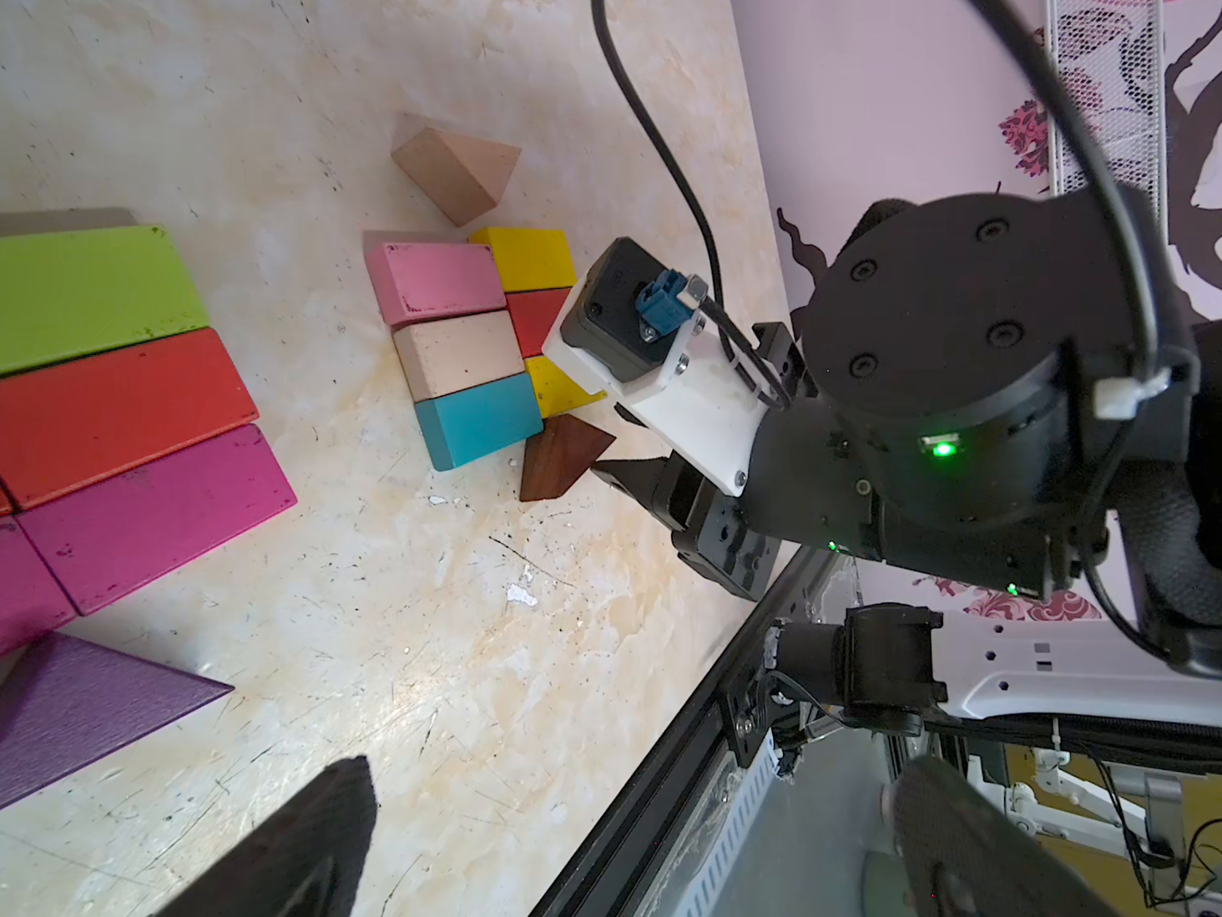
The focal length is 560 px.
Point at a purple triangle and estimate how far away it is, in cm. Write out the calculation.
Location: (55, 724)
Edges: (22, 656), (80, 769)
Apparent size = sqrt((80 - 22)^2 + (769 - 656)^2) = 127 px
True size: about 3.0 cm
Distance from the camera = focal length * true size / apparent size = 560 * 3.0 / 127 = 13.2 cm
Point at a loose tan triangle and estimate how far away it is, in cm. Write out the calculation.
Location: (460, 174)
Edges: (427, 194), (484, 139)
Apparent size = sqrt((484 - 427)^2 + (194 - 139)^2) = 79 px
True size: about 3.5 cm
Distance from the camera = focal length * true size / apparent size = 560 * 3.5 / 79 = 24.8 cm
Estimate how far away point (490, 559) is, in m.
0.274
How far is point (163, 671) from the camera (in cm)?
14.6
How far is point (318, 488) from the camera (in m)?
0.211
